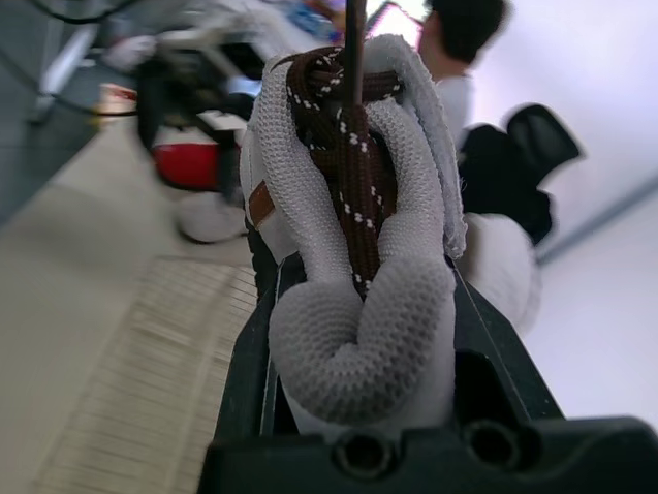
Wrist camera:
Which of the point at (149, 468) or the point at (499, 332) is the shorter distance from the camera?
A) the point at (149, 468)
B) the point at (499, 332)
B
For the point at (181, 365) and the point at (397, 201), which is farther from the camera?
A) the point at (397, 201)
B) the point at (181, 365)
B
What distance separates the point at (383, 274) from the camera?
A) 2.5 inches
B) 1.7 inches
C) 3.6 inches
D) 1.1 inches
A
